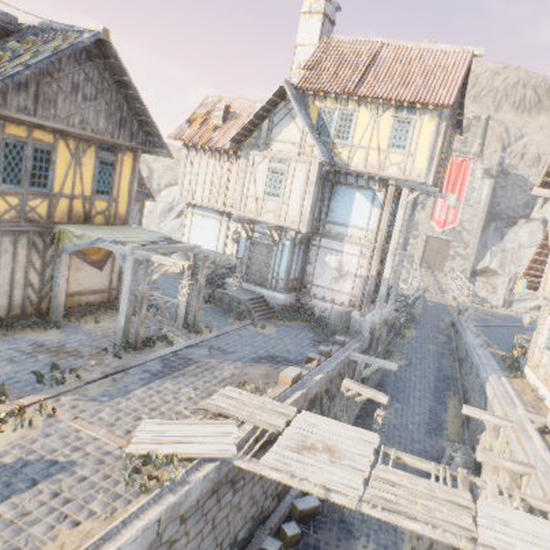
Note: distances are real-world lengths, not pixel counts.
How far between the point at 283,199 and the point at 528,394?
12.6 meters

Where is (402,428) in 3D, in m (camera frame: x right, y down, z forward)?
(5.41, 6.43, 17.77)

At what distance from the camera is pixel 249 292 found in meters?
20.3

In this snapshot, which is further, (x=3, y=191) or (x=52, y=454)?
(x=3, y=191)

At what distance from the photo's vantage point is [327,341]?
17497 millimetres

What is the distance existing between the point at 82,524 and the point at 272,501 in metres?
5.95

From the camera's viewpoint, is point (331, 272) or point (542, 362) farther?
point (331, 272)

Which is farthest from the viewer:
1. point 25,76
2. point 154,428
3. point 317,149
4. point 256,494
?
point 317,149

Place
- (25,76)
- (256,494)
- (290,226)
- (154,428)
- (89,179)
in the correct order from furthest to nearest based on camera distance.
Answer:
(290,226), (89,179), (25,76), (256,494), (154,428)

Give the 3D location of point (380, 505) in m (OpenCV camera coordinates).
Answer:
(1.97, 4.24, 7.83)

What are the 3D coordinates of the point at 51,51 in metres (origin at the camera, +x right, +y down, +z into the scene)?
(-5.78, -5.91, 12.36)

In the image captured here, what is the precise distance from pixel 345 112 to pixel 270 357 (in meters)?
10.7

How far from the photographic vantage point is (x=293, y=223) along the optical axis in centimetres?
1919

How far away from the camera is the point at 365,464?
8983 millimetres

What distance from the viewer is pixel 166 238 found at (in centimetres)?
1585

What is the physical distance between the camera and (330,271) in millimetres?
19749

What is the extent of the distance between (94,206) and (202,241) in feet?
29.3

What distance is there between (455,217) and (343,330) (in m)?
36.7

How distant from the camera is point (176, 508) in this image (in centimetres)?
767

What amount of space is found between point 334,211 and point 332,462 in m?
12.6

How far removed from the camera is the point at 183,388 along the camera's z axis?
11.7 meters

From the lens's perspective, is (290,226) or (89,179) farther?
(290,226)

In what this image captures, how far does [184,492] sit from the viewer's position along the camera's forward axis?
7.80m
